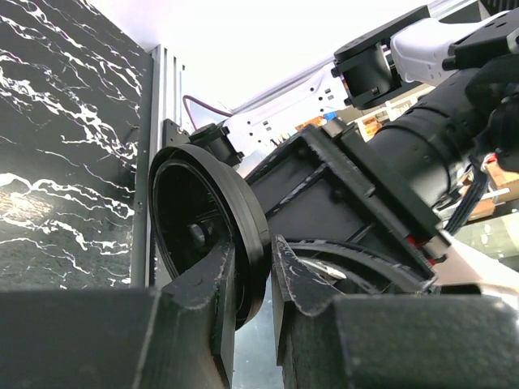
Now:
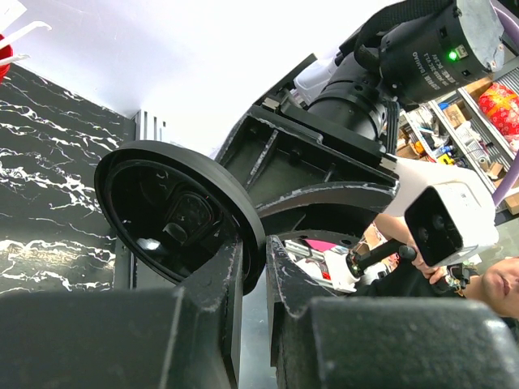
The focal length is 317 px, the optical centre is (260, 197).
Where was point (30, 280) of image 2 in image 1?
[38, 230]
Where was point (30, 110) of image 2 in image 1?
[38, 9]
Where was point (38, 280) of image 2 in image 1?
[48, 232]
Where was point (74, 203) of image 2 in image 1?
[89, 140]
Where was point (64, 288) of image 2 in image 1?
[78, 245]
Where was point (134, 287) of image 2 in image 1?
[153, 252]
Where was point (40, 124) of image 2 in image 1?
[50, 31]
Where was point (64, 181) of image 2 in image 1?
[78, 110]
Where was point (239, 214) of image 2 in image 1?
moved
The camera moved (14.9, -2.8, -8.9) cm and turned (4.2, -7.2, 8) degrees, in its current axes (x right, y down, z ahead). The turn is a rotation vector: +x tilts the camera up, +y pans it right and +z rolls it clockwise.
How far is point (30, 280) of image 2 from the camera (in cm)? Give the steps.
Same point in image 1: (38, 230)
Lens distortion: small
Corrected for the turn = (38, 230) rotated by (-4.2, 7.2, -8) degrees = (98, 277)
Disparity in x = 98 - 30 = 68 px
Pixels from centre = 98 - 260 = -162 px
Depth = (focal length · move right - pixels from centre · move ahead) / disparity = (317 · 14.9 - (-162) · (-8.9)) / 68 = (4723.3 - 1441.8) / 68 = 3281.5 / 68 = 48.3 cm
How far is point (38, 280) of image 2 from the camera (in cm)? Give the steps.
Same point in image 1: (48, 232)
Lens distortion: small
Corrected for the turn = (48, 232) rotated by (-4.2, 7.2, -8) degrees = (107, 277)
Disparity in x = 107 - 38 = 69 px
Pixels from centre = 107 - 260 = -153 px
Depth = (focal length · move right - pixels from centre · move ahead) / disparity = (317 · 14.9 - (-153) · (-8.9)) / 69 = (4723.3 - 1361.7) / 69 = 3361.6 / 69 = 48.7 cm
